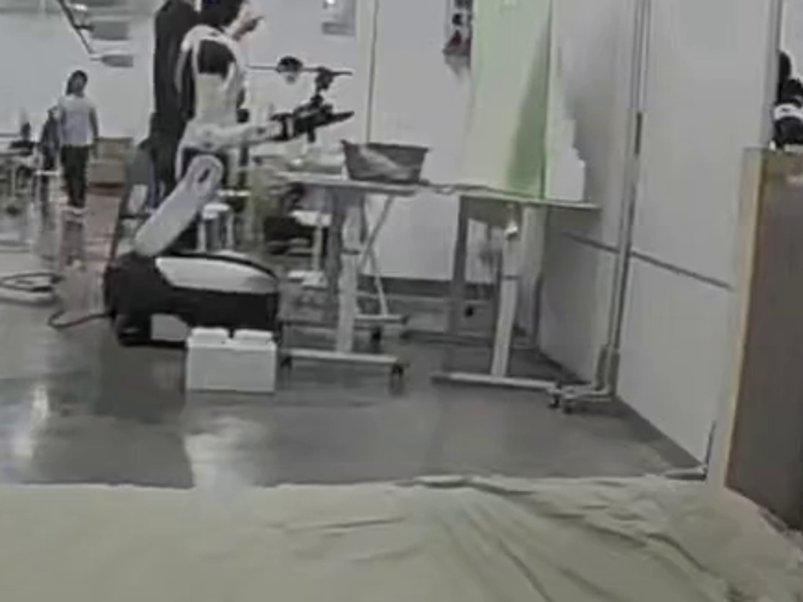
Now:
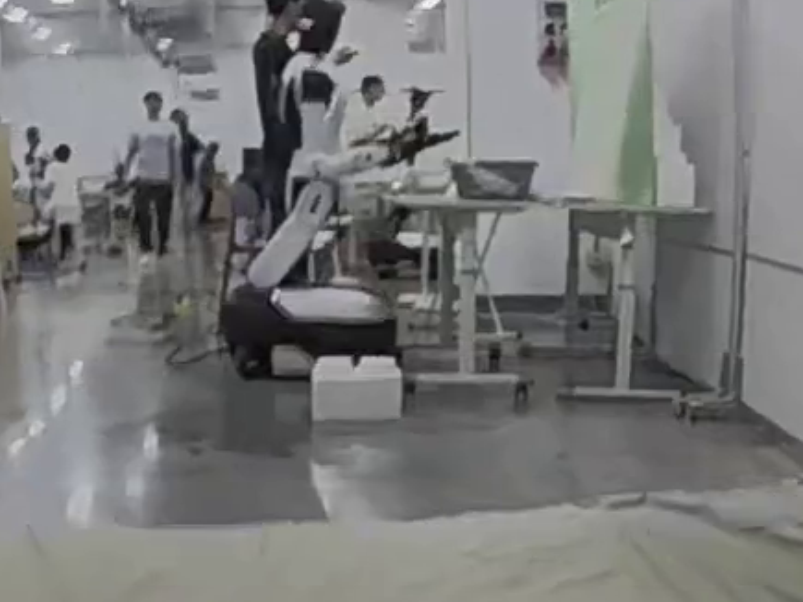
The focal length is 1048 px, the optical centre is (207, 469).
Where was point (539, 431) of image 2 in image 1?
[414, 412]
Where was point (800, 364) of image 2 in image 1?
[673, 363]
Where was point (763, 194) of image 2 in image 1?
[649, 193]
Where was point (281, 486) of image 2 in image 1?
[150, 452]
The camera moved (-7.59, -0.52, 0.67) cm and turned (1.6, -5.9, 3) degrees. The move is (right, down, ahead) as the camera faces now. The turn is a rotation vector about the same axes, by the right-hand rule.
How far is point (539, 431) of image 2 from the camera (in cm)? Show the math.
In image 1: (414, 412)
Lens distortion: too large to triangulate
Depth by eye ≈ 331.3 cm
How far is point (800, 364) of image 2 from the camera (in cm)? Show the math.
In image 1: (673, 363)
Lens distortion: too large to triangulate
Depth by eye ≈ 278.3 cm
